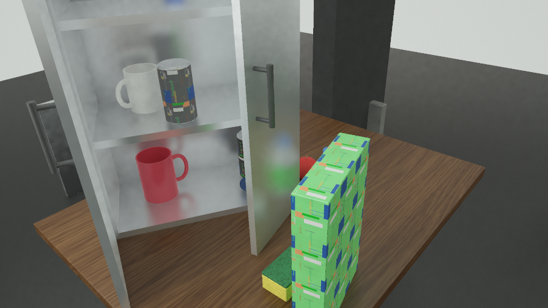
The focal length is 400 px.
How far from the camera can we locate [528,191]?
8.007 ft

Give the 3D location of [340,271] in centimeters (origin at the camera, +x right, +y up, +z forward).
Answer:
(10.8, -19.1, 66.0)

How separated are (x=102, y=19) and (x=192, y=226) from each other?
1.554 ft

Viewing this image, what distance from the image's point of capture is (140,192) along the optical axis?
1.024m

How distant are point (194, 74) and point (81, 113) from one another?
0.311m

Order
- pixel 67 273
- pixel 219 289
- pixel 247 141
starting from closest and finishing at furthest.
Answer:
pixel 247 141 < pixel 219 289 < pixel 67 273

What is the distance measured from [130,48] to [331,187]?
2.014 ft

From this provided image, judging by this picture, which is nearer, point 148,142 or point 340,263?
point 340,263

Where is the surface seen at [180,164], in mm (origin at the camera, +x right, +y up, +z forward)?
(-252, -29, 1086)

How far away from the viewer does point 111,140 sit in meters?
0.786

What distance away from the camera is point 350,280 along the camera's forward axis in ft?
2.506

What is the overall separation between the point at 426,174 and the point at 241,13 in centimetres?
71.7

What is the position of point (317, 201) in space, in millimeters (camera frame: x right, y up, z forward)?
(56, -61, 516)

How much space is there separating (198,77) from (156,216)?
1.136 ft

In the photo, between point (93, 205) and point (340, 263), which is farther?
point (340, 263)

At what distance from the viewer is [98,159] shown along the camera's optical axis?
2.669 ft

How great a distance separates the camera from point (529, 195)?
2.404 metres

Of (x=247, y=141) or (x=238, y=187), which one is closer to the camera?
(x=247, y=141)

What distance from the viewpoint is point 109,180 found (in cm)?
89.5

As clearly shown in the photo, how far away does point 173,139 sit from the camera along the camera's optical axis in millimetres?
1044

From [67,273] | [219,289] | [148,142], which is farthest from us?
[67,273]

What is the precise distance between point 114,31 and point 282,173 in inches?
18.91

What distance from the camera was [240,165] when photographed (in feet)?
3.445
